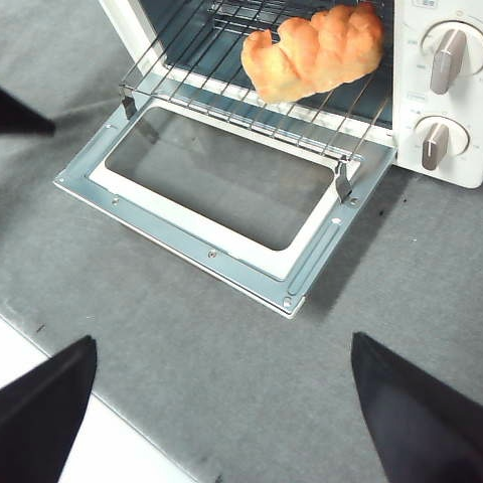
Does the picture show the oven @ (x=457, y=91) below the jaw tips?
No.
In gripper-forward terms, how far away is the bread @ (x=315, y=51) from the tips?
10.2 inches.
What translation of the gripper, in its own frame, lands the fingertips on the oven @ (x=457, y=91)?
Right by 5.6 inches; up by 2.2 inches; forward by 7.5 inches.
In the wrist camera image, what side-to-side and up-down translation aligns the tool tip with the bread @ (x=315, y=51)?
Right by 2.7 inches; up by 3.2 inches.
